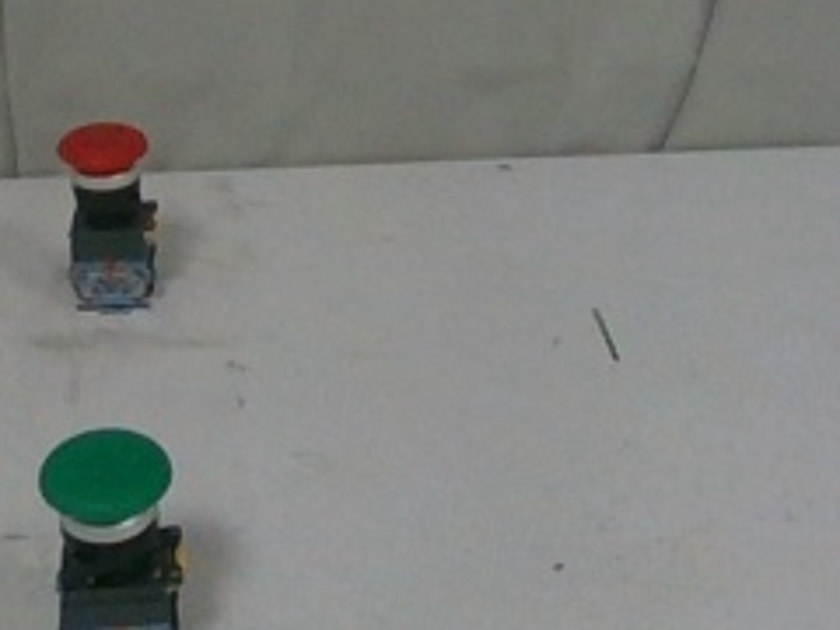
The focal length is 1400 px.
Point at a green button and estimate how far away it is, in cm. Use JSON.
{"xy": [106, 477], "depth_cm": 40.0}
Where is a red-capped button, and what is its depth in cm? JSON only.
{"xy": [99, 152], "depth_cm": 58.4}
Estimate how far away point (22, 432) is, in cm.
54.3
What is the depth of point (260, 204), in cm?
69.1
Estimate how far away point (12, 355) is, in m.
0.587
